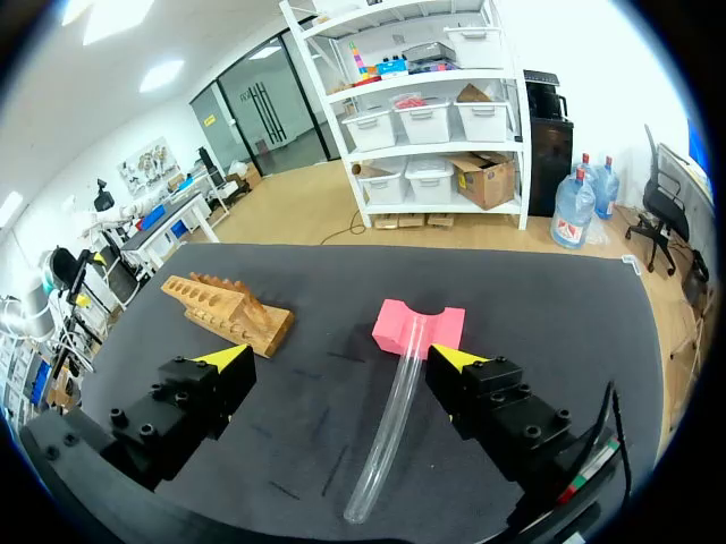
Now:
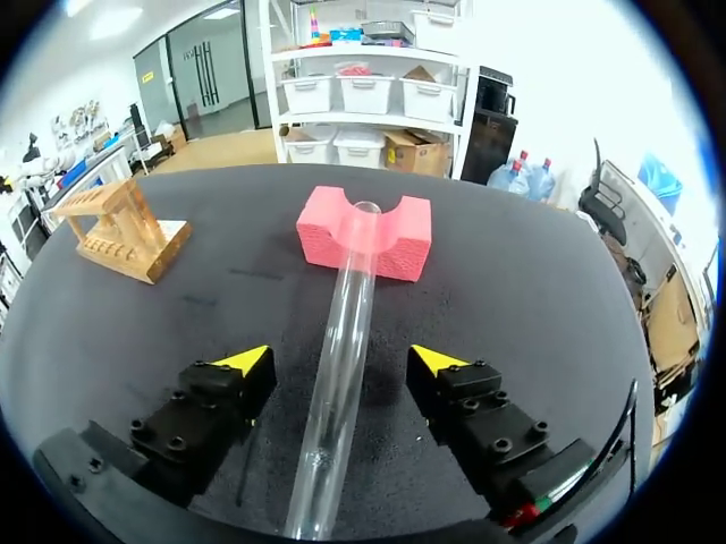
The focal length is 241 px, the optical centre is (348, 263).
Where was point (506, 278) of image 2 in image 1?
[528, 355]
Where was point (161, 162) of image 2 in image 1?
[239, 199]
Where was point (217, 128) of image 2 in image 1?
[289, 162]
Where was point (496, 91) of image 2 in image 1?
[546, 94]
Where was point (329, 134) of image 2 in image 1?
[399, 165]
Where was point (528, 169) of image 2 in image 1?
[592, 173]
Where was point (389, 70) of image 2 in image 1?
[442, 93]
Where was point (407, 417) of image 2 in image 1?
[430, 453]
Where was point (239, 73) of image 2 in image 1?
[299, 106]
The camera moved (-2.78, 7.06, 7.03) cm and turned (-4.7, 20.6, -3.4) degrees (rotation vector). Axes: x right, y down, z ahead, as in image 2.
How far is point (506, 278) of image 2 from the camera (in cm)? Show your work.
Match in image 1: (528, 355)
Lens distortion: too large to triangulate
Depth ≈ 16.2 cm
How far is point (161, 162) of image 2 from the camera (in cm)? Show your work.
Match in image 1: (239, 199)
Lens distortion: too large to triangulate
Depth ≈ 255.3 cm
